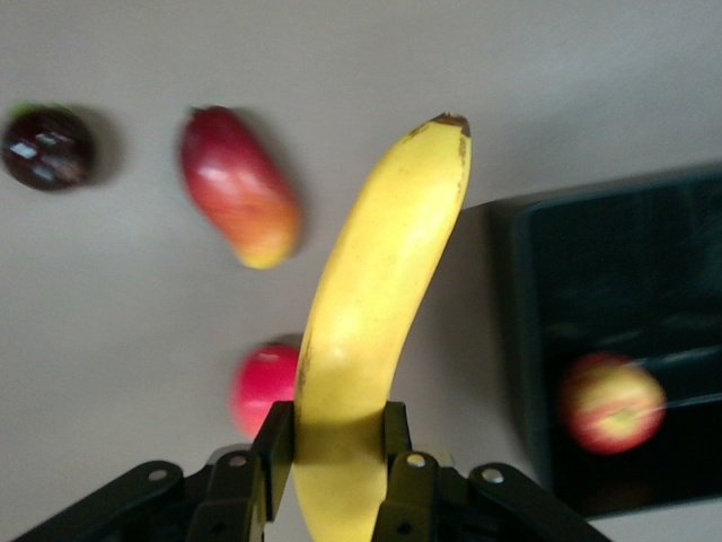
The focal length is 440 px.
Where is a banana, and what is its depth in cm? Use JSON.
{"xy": [395, 234], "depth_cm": 13.1}
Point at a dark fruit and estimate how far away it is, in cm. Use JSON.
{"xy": [49, 146], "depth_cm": 30.0}
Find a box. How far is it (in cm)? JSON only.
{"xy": [610, 265], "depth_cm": 37.4}
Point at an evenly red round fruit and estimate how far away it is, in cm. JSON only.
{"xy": [264, 378], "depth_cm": 33.2}
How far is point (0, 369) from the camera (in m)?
0.393
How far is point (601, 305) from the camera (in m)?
0.384
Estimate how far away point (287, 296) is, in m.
0.378
